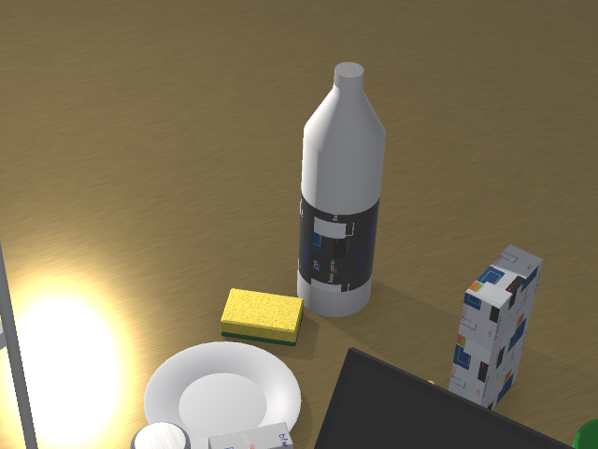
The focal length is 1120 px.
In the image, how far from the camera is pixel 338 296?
1294 mm

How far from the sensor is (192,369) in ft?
4.045

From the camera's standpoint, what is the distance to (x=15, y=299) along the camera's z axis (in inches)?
52.00

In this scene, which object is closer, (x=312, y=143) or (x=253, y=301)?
(x=312, y=143)

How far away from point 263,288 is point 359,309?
11.8 cm

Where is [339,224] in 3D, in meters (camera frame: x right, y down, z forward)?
(0.044, -0.001, 1.225)

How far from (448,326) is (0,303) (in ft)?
1.995

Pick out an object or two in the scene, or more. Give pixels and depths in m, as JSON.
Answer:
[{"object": "sponge", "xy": [263, 317], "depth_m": 1.276}, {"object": "bottle", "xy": [340, 197], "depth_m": 1.201}, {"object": "plate", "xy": [221, 391], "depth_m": 1.217}, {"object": "box", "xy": [494, 327], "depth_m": 1.091}]

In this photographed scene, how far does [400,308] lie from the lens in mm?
1331

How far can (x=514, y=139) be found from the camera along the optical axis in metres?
1.602

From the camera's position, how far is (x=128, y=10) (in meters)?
1.846

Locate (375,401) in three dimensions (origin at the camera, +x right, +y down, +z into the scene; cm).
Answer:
(7.0, 16.4, 103.9)

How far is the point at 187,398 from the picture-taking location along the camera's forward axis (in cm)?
120.7

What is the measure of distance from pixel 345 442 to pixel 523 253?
266 millimetres

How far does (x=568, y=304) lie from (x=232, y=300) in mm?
403

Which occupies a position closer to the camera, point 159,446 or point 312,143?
point 159,446

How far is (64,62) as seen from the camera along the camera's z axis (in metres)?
1.720

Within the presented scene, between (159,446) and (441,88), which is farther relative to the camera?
(441,88)
